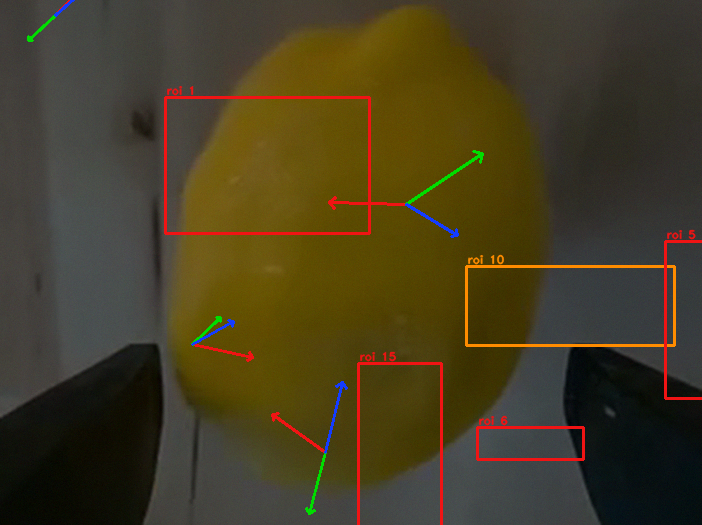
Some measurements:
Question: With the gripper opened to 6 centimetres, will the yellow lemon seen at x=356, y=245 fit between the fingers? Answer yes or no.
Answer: yes

